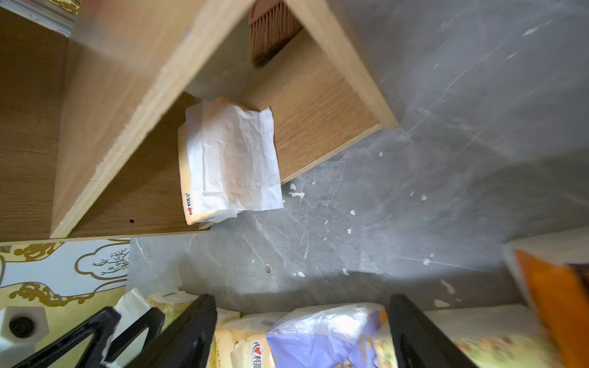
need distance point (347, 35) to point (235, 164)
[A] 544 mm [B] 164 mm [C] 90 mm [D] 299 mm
B
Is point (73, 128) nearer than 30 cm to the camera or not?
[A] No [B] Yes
B
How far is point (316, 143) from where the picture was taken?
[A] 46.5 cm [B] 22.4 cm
B
